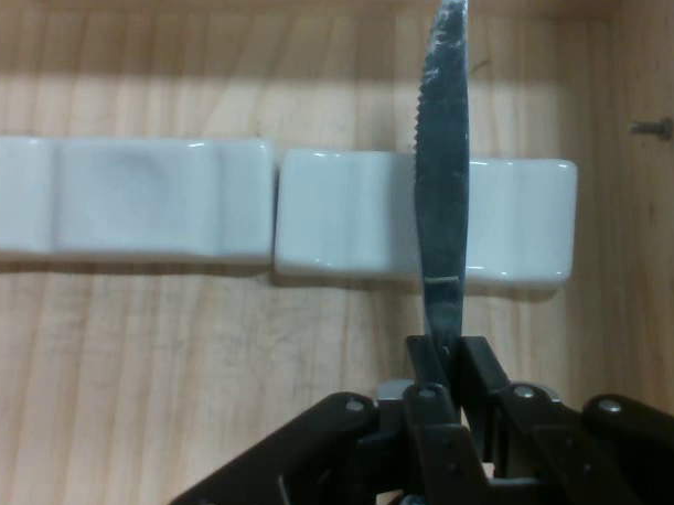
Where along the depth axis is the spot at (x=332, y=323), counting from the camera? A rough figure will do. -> 0.25 meters
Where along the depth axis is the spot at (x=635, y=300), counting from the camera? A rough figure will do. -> 0.24 meters
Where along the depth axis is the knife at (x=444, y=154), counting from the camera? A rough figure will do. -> 0.18 meters
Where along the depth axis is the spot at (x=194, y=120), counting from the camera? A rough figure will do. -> 0.27 meters
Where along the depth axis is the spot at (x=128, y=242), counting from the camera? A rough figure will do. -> 0.25 meters
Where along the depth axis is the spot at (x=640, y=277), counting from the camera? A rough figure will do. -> 0.24 meters
